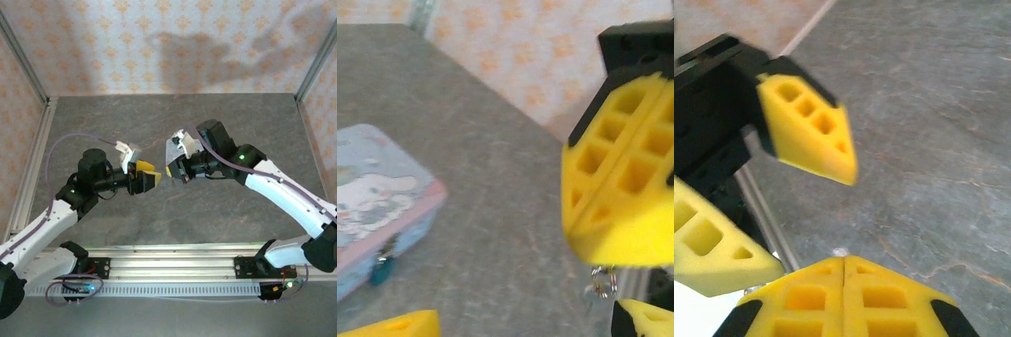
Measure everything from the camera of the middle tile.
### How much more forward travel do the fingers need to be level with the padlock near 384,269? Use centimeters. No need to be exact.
~18 centimeters.

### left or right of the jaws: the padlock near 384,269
Left.

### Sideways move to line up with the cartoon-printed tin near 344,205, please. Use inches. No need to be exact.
6 inches to the left.

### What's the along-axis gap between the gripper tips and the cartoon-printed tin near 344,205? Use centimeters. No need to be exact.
~18 centimeters.

